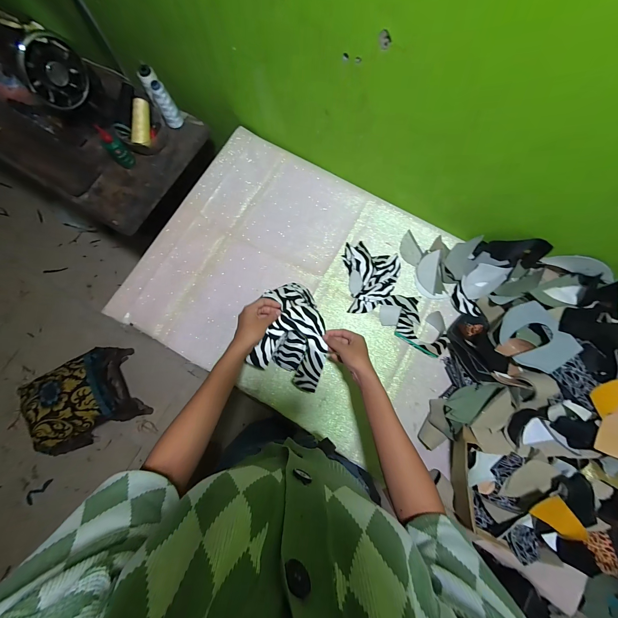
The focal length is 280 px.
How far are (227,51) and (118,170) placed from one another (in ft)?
1.426

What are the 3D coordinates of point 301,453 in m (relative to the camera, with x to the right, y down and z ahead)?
(-0.011, 0.208, 0.400)

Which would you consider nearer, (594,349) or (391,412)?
(391,412)

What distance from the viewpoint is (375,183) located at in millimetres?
725

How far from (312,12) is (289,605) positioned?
71.7 cm

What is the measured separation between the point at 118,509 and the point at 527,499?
66.4 cm

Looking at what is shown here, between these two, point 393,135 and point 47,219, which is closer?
point 393,135

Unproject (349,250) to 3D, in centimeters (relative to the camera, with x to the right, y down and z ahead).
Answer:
(10.5, -15.0, 71.1)

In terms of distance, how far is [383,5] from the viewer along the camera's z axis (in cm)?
39.0

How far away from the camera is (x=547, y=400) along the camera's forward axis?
1.734 feet

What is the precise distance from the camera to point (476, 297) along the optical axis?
0.648 metres

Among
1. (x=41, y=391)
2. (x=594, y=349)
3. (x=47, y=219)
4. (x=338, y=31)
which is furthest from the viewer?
(x=47, y=219)

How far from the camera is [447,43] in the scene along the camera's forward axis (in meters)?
0.400

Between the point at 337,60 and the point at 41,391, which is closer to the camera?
the point at 337,60

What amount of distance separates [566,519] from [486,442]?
145 millimetres

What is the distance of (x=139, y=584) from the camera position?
17.8 cm

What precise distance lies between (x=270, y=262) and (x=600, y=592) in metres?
1.141

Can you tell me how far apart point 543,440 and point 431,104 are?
0.665m

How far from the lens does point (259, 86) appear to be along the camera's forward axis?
63.5cm

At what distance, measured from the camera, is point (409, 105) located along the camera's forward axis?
0.505 m

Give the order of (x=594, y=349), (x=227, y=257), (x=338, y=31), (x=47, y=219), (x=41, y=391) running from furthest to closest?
(x=47, y=219), (x=41, y=391), (x=227, y=257), (x=594, y=349), (x=338, y=31)

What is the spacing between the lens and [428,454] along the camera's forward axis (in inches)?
24.98

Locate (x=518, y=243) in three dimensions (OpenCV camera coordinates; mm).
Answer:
(465, -146, 619)
